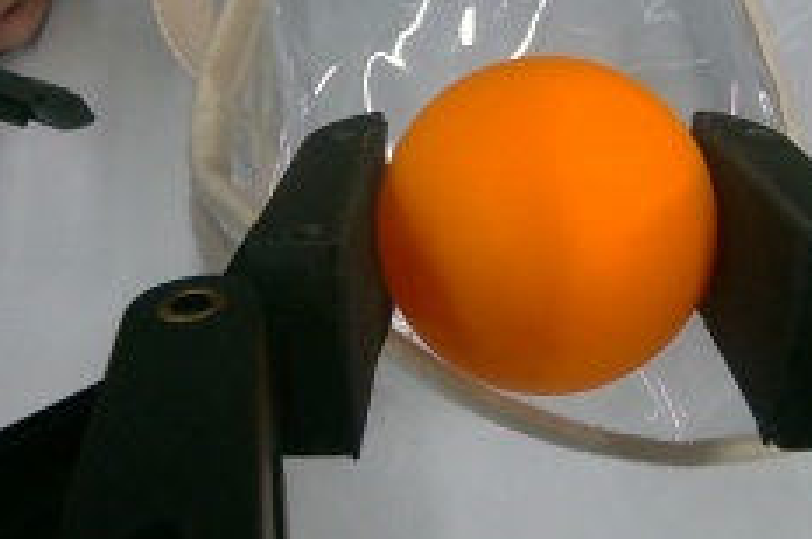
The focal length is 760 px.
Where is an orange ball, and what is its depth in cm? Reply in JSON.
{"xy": [544, 204], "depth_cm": 8.7}
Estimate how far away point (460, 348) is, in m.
0.094
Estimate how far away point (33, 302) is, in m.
0.325
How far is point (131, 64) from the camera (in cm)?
36.0
